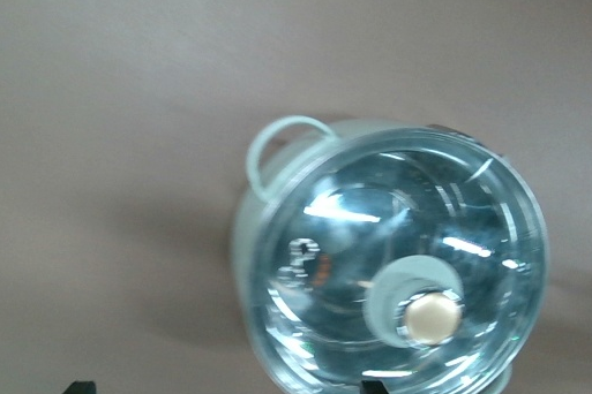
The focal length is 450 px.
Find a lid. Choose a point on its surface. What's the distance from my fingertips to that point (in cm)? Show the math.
Where the fingertips would meet: pixel (229, 390), depth ≈ 16.4 cm
Lid: pixel (398, 267), depth ≈ 30.5 cm
Ahead = object depth - fingertip depth = 30.5 - 16.4 = 14.1 cm
Right of the fingertips ≈ 10.7 cm
Down from the fingertips ≈ -3.1 cm
Total distance = √(ahead² + right² + down²) = √(14.1² + 10.7² + (-3.1)²) = 18.0 cm
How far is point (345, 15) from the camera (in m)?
0.427
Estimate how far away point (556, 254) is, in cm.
51.1
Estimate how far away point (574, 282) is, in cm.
52.3
